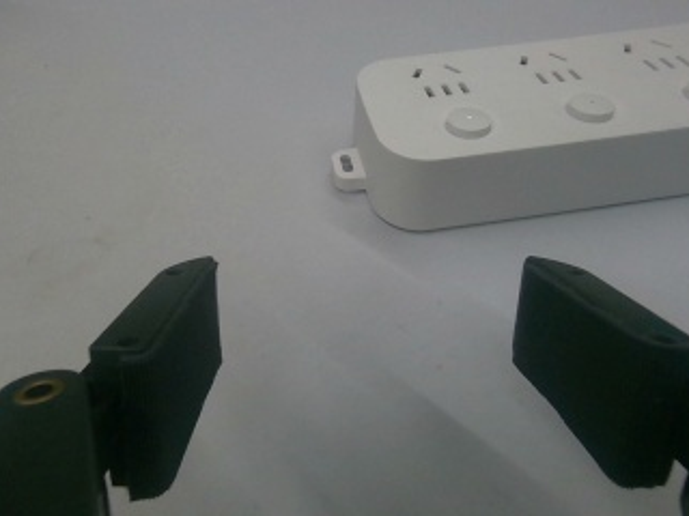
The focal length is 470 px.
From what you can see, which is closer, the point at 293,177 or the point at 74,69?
the point at 293,177

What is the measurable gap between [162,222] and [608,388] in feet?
0.482

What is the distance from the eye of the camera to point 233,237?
163mm

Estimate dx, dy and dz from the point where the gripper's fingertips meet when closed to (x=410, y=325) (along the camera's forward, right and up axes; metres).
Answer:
(0.026, 0.017, -0.013)

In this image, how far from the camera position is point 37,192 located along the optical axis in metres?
0.182

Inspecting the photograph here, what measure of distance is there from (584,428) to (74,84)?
27.1 centimetres

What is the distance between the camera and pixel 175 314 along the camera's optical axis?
0.073 m

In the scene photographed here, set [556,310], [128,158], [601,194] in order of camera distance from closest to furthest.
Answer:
[556,310], [601,194], [128,158]

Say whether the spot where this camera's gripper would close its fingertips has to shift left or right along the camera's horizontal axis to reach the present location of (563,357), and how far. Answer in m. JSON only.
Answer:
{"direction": "right", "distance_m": 0.037}

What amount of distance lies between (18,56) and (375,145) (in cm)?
24.5

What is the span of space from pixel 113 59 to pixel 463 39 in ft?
0.646

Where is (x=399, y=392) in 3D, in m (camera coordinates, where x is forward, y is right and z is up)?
(0.125, 0.014, -0.036)

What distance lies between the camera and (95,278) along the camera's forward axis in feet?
0.498

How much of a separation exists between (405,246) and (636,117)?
84mm

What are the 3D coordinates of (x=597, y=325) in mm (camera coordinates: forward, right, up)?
(77, 40, -11)

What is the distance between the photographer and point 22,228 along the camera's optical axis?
168 millimetres

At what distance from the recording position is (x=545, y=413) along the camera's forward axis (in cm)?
12.1

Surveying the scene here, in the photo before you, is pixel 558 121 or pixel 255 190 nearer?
pixel 558 121

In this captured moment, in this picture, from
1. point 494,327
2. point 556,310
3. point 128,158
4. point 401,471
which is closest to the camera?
point 556,310

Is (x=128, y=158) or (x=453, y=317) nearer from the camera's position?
(x=453, y=317)

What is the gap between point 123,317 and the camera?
0.072 metres

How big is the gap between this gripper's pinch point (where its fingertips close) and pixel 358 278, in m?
0.038

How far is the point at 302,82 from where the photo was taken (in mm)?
233

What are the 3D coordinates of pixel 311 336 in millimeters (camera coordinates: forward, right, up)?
(136, -10, -23)

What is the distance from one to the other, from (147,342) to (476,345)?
0.096 meters

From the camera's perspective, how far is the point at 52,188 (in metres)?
0.183

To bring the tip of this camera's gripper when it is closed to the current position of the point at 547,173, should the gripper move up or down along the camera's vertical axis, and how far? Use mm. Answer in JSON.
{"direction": "up", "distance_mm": 34}
